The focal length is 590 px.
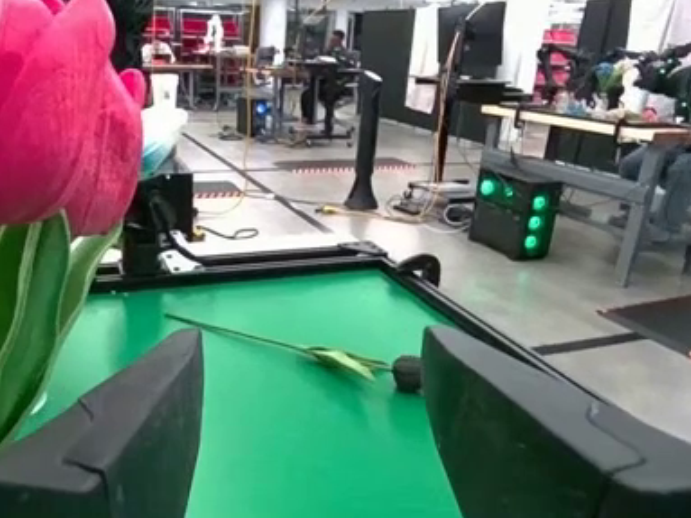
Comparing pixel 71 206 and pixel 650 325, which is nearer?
pixel 71 206

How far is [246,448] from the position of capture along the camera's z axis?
493mm

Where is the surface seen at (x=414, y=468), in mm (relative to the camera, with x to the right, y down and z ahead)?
(54, 171, 496)

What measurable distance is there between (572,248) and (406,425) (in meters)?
3.726

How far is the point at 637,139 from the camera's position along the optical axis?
321.3 cm

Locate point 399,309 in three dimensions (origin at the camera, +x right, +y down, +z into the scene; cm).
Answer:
(6.8, 6.7, 80.0)

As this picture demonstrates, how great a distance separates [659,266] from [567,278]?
2.377 ft

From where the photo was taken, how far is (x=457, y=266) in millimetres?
3495

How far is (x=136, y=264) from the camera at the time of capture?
2.575ft

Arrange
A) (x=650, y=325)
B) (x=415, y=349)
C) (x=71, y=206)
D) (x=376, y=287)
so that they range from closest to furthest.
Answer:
(x=71, y=206) < (x=415, y=349) < (x=376, y=287) < (x=650, y=325)

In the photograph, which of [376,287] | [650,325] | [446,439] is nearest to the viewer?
[446,439]

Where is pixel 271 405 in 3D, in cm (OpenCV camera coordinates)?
(-7.2, 13.9, 55.8)

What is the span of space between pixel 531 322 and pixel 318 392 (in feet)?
8.029

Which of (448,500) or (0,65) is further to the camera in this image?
(448,500)

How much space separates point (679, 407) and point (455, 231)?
202.4 cm

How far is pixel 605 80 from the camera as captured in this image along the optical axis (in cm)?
365.6

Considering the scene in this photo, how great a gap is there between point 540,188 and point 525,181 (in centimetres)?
9.2

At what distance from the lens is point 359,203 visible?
175.96 inches

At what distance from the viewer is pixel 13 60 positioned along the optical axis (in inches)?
3.44

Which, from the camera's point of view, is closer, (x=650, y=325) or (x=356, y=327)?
(x=356, y=327)

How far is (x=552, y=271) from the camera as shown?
3572mm

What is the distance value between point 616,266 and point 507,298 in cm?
98.8

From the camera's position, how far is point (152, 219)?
77.5 cm
